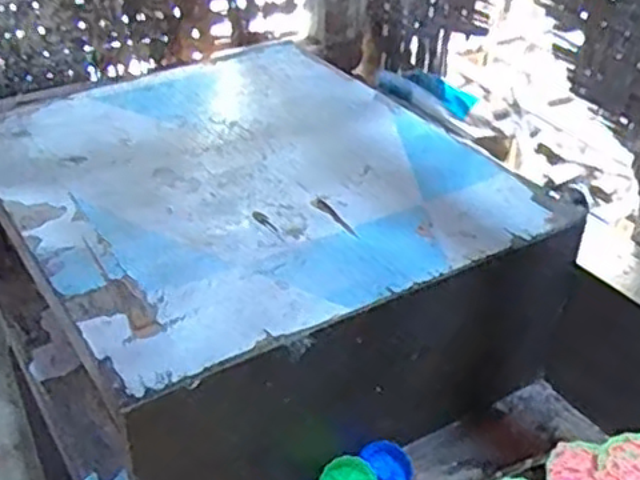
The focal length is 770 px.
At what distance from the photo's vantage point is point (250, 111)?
3.386ft

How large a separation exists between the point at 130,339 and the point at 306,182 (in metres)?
0.317

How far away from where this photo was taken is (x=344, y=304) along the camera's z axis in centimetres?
70.1

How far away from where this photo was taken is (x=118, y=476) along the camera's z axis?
2.654ft

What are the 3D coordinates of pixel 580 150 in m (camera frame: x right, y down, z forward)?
(0.391, -0.134, 1.210)

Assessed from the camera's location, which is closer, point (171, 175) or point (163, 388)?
point (163, 388)

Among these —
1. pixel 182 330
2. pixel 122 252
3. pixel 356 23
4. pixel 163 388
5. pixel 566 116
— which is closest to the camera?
pixel 163 388

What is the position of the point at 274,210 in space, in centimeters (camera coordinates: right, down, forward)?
(-5.1, -3.2, 84.2)

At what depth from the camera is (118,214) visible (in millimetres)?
830

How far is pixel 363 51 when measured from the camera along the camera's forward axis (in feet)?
4.764

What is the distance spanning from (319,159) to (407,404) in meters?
0.306

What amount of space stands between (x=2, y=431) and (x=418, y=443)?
2.977 feet

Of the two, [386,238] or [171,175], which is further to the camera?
[171,175]

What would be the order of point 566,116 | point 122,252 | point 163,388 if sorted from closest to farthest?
point 163,388, point 122,252, point 566,116

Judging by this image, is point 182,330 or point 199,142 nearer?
point 182,330

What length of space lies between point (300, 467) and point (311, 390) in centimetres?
11.3

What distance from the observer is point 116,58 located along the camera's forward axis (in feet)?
4.353

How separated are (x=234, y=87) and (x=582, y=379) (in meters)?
0.604

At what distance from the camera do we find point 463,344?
825 millimetres

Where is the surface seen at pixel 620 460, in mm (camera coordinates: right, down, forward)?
(193, 143, 508)

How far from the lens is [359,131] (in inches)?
38.84

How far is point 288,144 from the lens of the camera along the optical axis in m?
0.963

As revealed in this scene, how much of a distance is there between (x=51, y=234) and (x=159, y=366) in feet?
0.779
